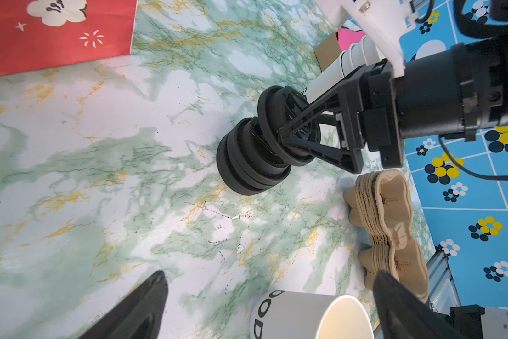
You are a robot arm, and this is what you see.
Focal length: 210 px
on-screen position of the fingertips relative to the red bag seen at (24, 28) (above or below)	below
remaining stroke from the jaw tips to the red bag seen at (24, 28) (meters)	0.120
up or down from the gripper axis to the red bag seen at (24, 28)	up
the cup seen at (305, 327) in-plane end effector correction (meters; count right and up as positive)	[+0.032, -0.112]
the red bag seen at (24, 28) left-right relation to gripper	left
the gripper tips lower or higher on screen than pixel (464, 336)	higher
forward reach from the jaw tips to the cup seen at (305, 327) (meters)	0.039
